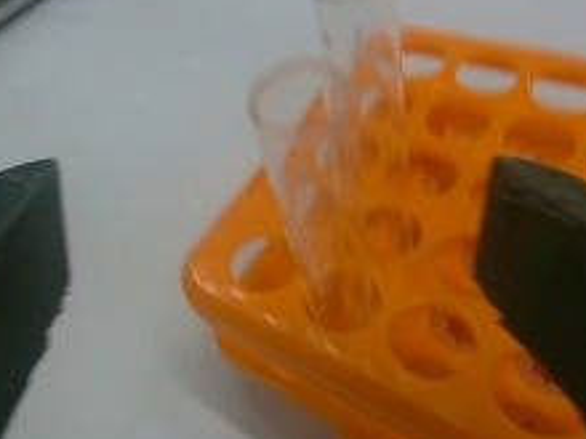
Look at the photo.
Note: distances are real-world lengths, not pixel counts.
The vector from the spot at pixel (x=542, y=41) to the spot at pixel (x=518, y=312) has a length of 8.3 inches.
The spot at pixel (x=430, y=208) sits 6.0 inches from the camera.
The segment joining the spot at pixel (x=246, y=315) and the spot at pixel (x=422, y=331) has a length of 1.6 inches.
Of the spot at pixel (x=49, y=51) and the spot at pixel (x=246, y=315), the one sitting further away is the spot at pixel (x=49, y=51).
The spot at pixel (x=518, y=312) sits 3.6 inches from the camera.
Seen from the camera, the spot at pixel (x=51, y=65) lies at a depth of 12.2 inches.
